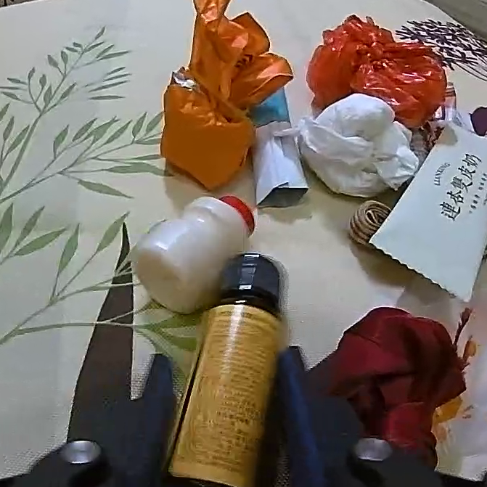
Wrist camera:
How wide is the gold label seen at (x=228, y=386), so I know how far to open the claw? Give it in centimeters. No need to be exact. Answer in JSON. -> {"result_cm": 2}
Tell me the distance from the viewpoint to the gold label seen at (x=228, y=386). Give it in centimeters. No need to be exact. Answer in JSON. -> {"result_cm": 11}
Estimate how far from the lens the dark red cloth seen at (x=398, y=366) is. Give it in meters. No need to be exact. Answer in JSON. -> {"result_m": 0.11}
